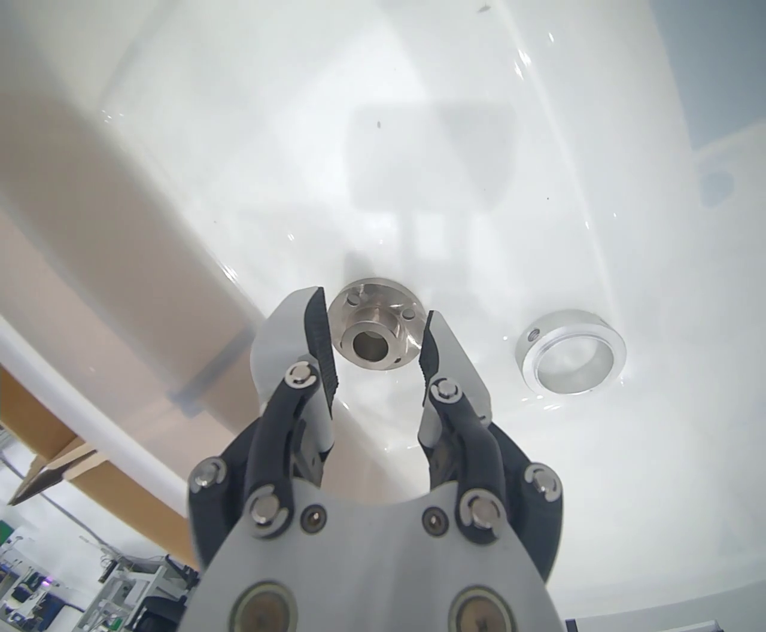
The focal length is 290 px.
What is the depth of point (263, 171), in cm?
13.7
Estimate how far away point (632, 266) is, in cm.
12.8
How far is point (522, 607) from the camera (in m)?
0.044
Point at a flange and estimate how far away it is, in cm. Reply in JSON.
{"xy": [376, 316], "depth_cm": 14.2}
